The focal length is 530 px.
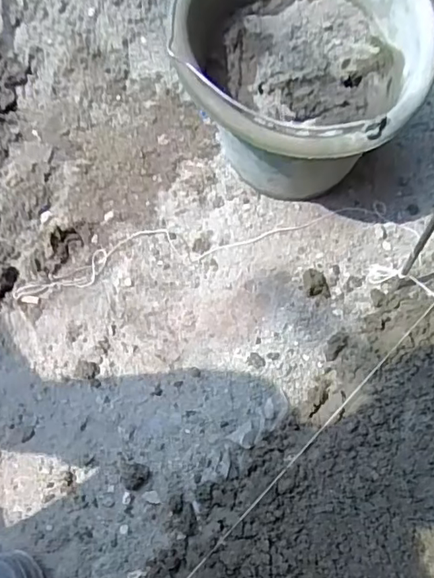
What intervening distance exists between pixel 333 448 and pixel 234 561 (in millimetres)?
154

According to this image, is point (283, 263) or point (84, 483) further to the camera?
point (283, 263)

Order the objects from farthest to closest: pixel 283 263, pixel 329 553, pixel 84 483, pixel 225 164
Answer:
pixel 225 164 → pixel 283 263 → pixel 84 483 → pixel 329 553

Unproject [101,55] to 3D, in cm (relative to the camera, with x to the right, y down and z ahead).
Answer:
(-15.3, -30.6, 85.6)

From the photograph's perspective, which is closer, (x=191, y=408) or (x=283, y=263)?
(x=191, y=408)

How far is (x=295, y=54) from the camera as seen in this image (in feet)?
2.084

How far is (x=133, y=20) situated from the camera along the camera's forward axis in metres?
0.834

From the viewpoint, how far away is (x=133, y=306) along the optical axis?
684 mm

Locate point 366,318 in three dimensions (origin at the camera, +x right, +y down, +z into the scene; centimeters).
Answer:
(17.7, 4.0, 60.9)

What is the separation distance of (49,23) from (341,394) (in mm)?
724

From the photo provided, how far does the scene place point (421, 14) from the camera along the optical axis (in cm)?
57.2

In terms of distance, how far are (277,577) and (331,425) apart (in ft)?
0.545

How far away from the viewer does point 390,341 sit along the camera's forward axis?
570 millimetres

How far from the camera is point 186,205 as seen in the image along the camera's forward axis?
728 millimetres

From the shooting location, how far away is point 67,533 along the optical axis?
563mm

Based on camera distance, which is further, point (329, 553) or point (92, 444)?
point (92, 444)

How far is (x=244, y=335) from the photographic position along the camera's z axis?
0.628 meters

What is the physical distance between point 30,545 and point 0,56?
2.467ft

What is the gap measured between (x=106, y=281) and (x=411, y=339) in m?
0.389

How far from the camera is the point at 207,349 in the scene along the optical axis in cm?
62.9

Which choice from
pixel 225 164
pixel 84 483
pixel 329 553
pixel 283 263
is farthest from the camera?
pixel 225 164

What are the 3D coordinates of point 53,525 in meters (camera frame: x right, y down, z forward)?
(-0.183, 0.270, 0.571)

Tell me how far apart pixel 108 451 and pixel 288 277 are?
299 mm
